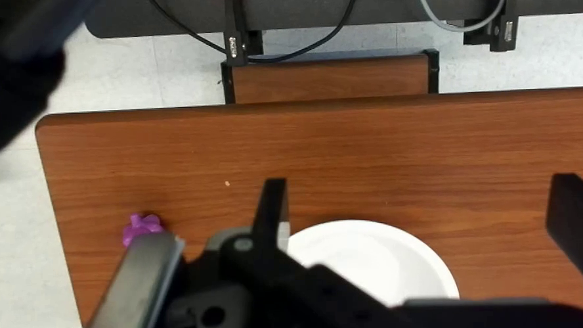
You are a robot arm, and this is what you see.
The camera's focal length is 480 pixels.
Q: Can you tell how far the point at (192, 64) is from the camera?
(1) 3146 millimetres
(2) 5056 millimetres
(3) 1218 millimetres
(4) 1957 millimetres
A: 3
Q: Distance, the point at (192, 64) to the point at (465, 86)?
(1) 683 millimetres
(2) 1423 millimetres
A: 1
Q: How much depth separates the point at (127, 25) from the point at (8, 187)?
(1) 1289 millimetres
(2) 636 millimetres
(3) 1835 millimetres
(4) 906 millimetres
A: 4
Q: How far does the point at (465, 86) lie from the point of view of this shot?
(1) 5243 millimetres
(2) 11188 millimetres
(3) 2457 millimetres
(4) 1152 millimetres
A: 4
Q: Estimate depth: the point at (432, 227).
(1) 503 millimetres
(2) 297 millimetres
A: 1
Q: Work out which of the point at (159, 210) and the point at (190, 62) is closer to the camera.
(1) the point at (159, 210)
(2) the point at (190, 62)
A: 1
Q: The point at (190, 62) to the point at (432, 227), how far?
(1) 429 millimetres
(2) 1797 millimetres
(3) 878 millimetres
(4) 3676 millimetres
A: 3
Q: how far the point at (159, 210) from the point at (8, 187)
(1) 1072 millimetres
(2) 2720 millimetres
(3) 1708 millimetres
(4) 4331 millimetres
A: 1
